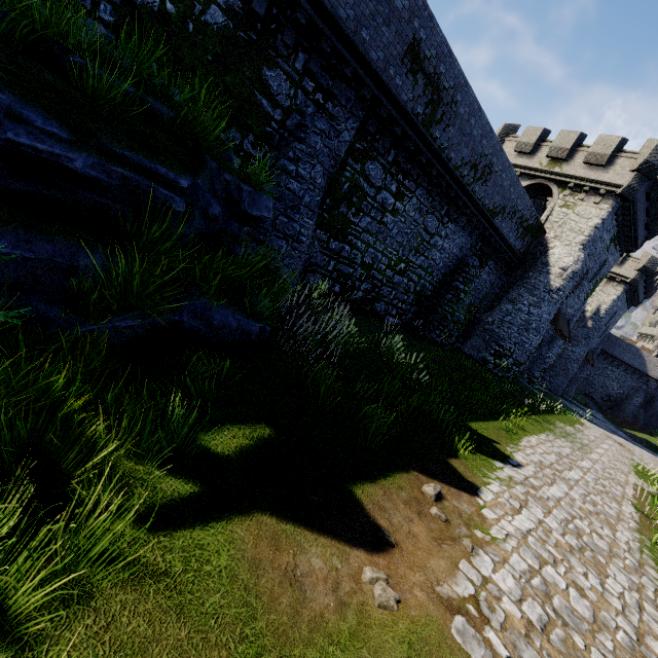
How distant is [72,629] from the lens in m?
1.81

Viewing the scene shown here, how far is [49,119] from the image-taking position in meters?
3.55

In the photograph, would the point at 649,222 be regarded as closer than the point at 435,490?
No

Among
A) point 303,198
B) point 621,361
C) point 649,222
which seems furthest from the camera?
point 621,361

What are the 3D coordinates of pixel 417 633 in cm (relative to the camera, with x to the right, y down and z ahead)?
(73, 249, 269)

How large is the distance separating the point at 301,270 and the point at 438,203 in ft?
26.2

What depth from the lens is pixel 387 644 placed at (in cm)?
256

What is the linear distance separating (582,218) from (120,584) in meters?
29.0

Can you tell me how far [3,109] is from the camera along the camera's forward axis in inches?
128

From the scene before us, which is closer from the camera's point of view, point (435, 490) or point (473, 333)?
point (435, 490)

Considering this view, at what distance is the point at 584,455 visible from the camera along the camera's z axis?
40.9ft

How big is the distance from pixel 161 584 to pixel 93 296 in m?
2.94

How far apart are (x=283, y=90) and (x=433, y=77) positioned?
5.91 metres

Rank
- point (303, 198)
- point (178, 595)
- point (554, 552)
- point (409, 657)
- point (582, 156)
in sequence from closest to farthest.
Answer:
1. point (178, 595)
2. point (409, 657)
3. point (554, 552)
4. point (303, 198)
5. point (582, 156)

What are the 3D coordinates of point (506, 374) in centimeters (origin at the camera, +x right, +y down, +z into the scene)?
(1284, 331, 2381)

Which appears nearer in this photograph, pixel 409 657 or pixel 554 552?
pixel 409 657

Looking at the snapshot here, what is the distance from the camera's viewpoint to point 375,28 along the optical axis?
9969mm

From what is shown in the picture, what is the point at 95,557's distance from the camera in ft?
6.85

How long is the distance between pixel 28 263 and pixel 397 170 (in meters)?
13.4

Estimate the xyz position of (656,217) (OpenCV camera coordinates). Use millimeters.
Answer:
(24867, -8471, 24984)

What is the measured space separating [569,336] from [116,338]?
3369cm

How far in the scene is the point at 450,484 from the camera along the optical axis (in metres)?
5.58

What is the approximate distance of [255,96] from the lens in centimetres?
955
